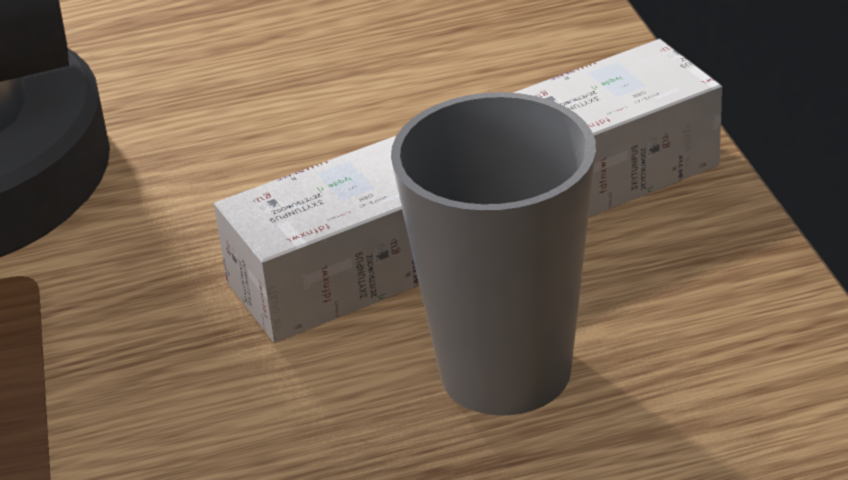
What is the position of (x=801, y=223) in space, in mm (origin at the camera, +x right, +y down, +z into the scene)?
(368, -16, 1862)

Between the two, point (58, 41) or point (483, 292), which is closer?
point (483, 292)

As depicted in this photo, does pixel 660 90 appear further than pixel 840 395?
Yes

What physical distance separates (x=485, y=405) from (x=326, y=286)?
7.8 centimetres

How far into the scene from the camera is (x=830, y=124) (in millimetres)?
1991

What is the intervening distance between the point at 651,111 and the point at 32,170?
235 mm

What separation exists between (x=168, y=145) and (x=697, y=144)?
21.8 cm

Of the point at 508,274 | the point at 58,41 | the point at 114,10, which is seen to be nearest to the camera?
the point at 508,274

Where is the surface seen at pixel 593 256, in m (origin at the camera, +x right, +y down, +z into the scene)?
(0.063, 0.006, 0.713)

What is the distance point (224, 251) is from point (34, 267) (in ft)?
0.267

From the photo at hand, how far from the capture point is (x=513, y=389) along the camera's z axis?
0.639 m

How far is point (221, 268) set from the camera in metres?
0.723

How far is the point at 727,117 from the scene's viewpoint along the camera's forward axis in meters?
2.014

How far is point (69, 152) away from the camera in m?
0.738

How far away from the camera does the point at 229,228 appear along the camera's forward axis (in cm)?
68.5

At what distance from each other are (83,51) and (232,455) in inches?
10.98

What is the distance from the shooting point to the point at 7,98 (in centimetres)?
74.2

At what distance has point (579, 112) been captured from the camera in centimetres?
72.1

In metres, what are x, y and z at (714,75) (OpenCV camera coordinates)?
(0.316, -0.179, 2.080)

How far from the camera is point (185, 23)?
34.18 inches

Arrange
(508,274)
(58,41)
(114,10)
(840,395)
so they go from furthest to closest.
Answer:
(114,10) > (58,41) > (840,395) > (508,274)

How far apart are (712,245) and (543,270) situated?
5.08 inches

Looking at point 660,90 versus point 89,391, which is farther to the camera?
point 660,90
